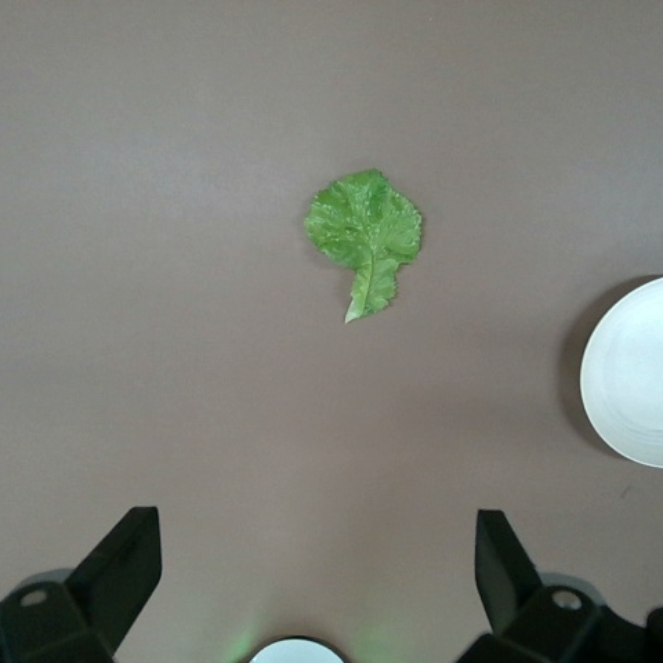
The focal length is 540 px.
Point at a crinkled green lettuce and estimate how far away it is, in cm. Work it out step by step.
Location: (361, 221)
Opposite edges: (342, 177), (394, 294)
Size in pixels = √((394 − 342)² + (294 − 177)²) = 128 px
Real size ≈ 14.5 cm
Depth = focal length × real size / size in pixels = 540 × 14.5 / 128 = 61.2 cm
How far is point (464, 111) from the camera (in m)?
0.59
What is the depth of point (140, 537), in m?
0.14
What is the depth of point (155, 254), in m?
0.63
